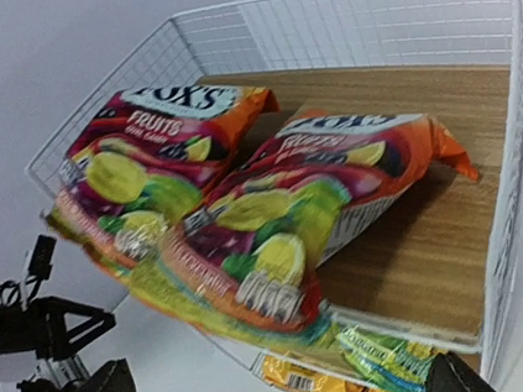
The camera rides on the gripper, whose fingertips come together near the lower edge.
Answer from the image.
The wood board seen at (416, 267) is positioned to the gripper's right.
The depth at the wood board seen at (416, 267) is 189 millimetres.
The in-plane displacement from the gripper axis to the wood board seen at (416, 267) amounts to 65 millimetres right and 37 millimetres down.
